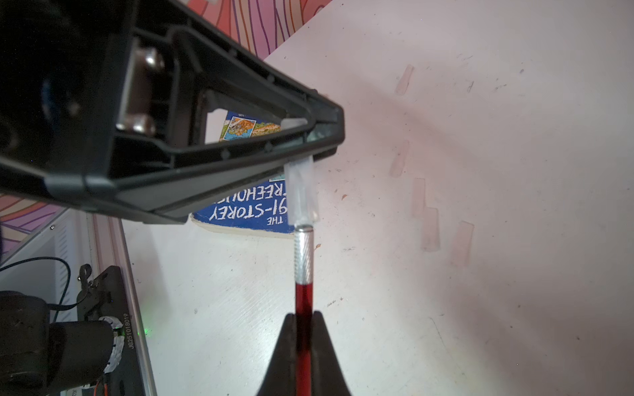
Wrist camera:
Looking through the camera, the knife at <303, 295> is about nine centimetres away.
The actual distance between the point at <536, 272> and the knife at <303, 295> is close to twenty-three centimetres.
The point at <538, 369> sits eighteen centimetres from the camera.
Between the point at <298, 347> and the point at <538, 369>, the distance is twenty-two centimetres.
Measured from the camera, the farther of the point at <351, 258> and the point at <298, 347> is the point at <351, 258>.
The point at <536, 272> has a depth from the camera of twenty centimetres.
The depth of the point at <339, 293> is twenty-three centimetres.
